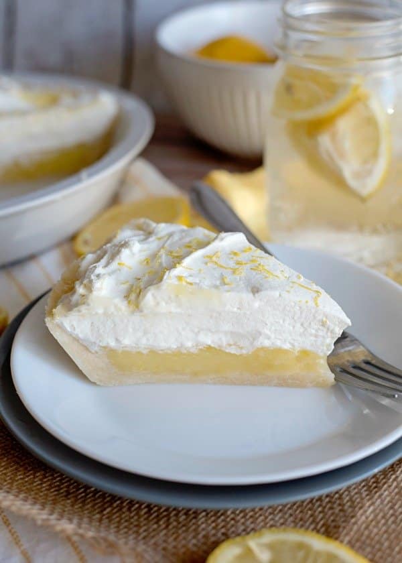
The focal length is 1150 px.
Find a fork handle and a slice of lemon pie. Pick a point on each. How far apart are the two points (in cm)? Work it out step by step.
Fork handle: pixel (220, 213), depth ≈ 53.0 cm
Slice of lemon pie: pixel (191, 313), depth ≈ 43.8 cm
Offset across the image ≈ 4.5 cm
Depth offset = 53.0 - 43.8 = 9.2 cm
Straight-line distance = sqrt(offset across the image^2 + depth offset^2) = sqrt(4.5^2 + 9.2^2) = 10.2 cm
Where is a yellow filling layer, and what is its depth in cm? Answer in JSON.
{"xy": [228, 364], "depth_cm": 44.9}
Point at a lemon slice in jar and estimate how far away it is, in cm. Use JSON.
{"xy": [357, 144], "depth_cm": 53.3}
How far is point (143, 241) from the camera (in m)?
0.465
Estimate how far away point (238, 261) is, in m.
0.450
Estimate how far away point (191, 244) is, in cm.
46.2
